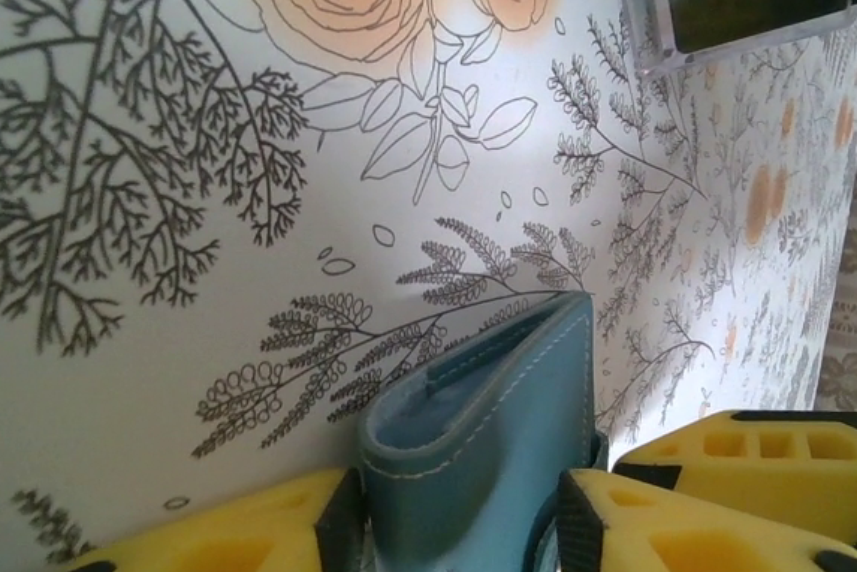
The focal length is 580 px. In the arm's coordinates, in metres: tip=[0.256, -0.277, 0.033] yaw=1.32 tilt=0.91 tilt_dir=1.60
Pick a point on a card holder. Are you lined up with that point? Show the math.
Card holder: pixel (476, 446)
Spot straight below the gripper: (463, 495)
Gap right in the image ≈ 0.001 m
Gap up in the image ≈ 0.009 m
Image right, in the arm's axes = (cos(yaw), sin(yaw)) = (cos(1.32), sin(1.32)) = (0.248, 0.969)
Image up, in the arm's axes = (-sin(yaw), cos(yaw)) = (-0.969, 0.248)
Move = gap right * image right + gap up * image up = 0.001 * (0.248, 0.969) + 0.009 * (-0.969, 0.248) = (-0.008, 0.003) m
Target = tip + move = (0.256, -0.277) + (-0.008, 0.003) = (0.248, -0.274) m
Distance to move = sqrt((-0.008)^2 + 0.003^2) = 0.009 m
Lined up (within 0.02 m)? 0.009 < 0.02, so yes
